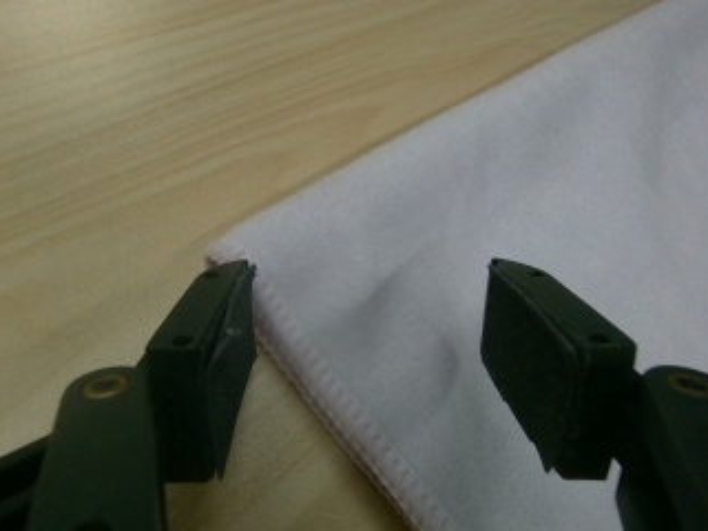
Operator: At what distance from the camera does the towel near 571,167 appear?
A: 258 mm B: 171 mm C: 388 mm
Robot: B
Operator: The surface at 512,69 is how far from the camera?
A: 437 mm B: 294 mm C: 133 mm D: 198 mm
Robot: D
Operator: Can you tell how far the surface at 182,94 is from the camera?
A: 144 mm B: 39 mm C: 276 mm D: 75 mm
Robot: A
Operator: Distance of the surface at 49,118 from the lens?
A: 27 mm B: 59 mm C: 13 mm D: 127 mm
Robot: D
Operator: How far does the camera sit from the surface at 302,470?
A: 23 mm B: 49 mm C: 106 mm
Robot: C
